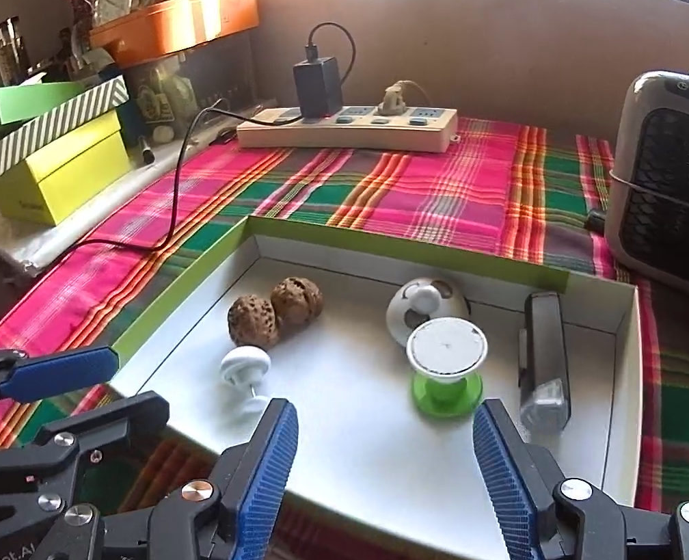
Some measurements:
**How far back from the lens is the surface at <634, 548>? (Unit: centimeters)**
5.3 centimeters

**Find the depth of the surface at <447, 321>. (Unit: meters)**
0.180 meters

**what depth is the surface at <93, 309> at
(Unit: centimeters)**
28.3 centimeters

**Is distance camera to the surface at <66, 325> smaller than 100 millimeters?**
no

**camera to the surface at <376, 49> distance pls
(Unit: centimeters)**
53.7 centimeters

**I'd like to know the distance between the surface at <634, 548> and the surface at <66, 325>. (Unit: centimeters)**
35.0 centimeters

